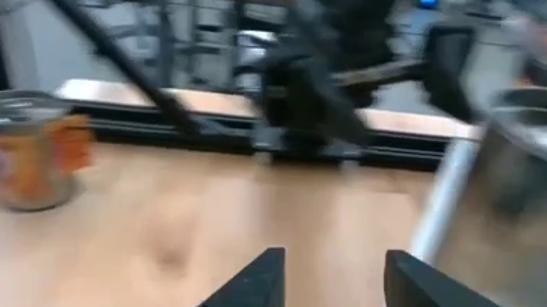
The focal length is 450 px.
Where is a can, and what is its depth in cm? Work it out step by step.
Location: (35, 182)
Edges: (19, 90), (32, 210)
Size in the image = √((32 − 19)² + (210 − 90)²) = 121 px
True size ≈ 11.0 cm
Depth = focal length × true size / size in the image = 450 × 11.0 / 121 = 40.9 cm
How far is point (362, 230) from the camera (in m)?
0.462
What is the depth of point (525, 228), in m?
0.146
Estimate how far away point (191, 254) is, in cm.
39.8
